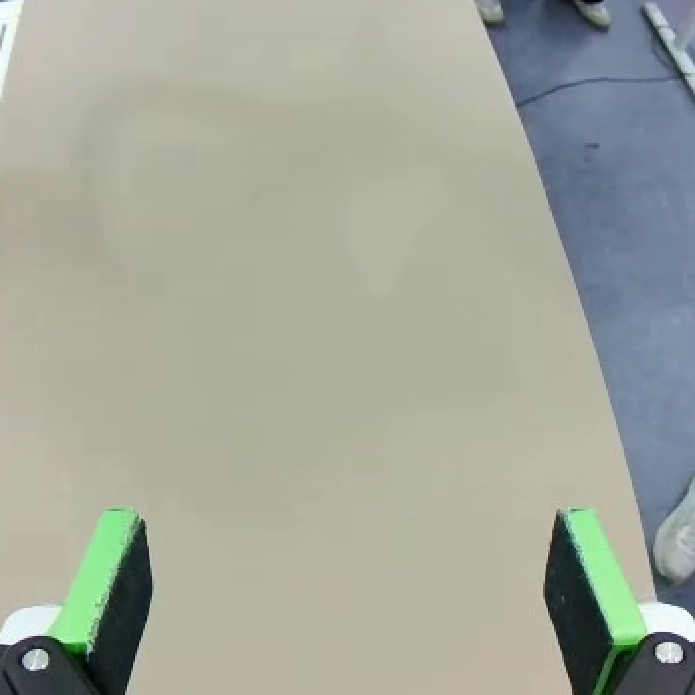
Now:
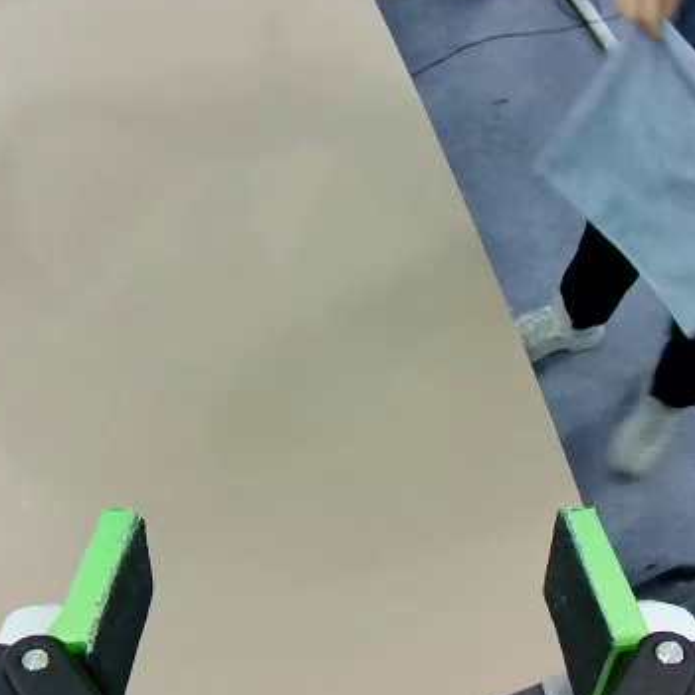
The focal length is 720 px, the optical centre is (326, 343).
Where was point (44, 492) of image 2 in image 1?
[87, 481]
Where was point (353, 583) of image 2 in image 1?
[400, 617]
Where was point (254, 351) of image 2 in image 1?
[325, 363]
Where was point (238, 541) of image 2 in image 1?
[284, 559]
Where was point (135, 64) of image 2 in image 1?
[232, 57]
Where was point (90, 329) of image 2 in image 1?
[156, 320]
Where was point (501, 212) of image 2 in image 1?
[582, 258]
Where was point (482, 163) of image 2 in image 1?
[567, 206]
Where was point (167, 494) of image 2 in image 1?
[216, 500]
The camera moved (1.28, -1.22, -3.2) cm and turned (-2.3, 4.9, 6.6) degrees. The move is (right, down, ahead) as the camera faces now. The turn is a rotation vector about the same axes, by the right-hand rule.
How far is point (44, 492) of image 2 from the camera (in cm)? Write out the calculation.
Same point in image 1: (87, 481)
Lens distortion: too large to triangulate
Estimated depth: about 60.1 cm
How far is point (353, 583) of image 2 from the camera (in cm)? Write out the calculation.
Same point in image 1: (400, 617)
Lens distortion: too large to triangulate
Estimated depth: about 59.7 cm
